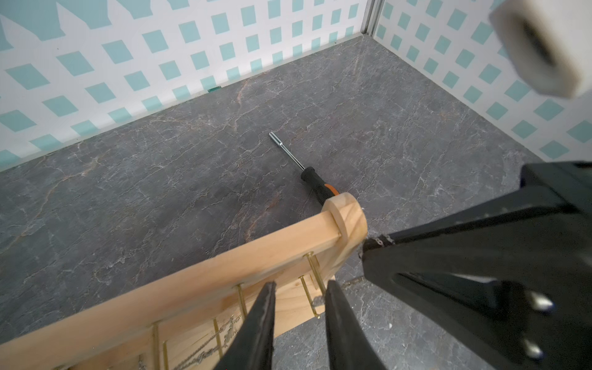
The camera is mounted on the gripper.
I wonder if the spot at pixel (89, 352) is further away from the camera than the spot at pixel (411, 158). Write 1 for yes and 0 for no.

0

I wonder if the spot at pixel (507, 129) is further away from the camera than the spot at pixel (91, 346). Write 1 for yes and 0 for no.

1

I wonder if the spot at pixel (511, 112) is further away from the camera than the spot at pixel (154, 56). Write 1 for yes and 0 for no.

1

